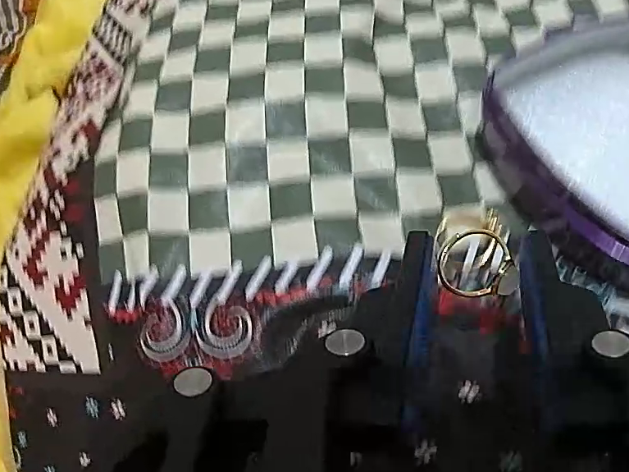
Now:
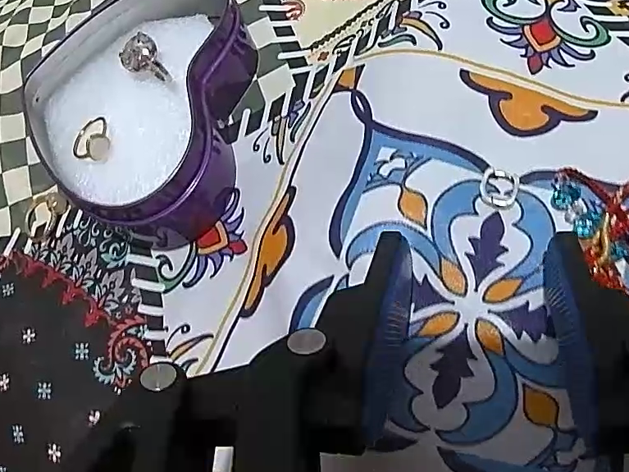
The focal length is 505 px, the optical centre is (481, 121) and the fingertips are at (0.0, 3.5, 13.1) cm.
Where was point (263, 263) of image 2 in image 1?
out of view
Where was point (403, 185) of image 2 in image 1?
out of view
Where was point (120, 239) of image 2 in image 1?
[600, 280]
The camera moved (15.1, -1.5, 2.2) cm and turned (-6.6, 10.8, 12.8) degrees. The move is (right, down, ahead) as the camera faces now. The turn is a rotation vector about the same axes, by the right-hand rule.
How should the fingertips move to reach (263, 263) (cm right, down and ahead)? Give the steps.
Match in image 1: out of view, so can't triangulate
Depth: about 13.4 cm
Right of the camera: about -6.4 cm
Down from the camera: about 4.2 cm
Offset = (right, down, depth) - fingertips = (-6.4, 4.2, 13.4) - (0.0, 3.5, 13.1) = (-6.4, 0.7, 0.3) cm
Would the fingertips close on that exact spot? no
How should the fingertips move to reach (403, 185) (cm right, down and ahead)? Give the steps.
Match in image 1: out of view, so can't triangulate
Depth: about 13.5 cm
Right of the camera = (x - centre x) * depth / focal length = (403 - 481) * 13.5 / 505 = -2.1 cm
Down from the camera = (y - centre y) * depth / focal length = (185 - 121) * 13.5 / 505 = 1.7 cm
Offset = (right, down, depth) - fingertips = (-2.1, 1.7, 13.5) - (0.0, 3.5, 13.1) = (-2.1, -1.8, 0.4) cm
Would the fingertips close on that exact spot? maybe
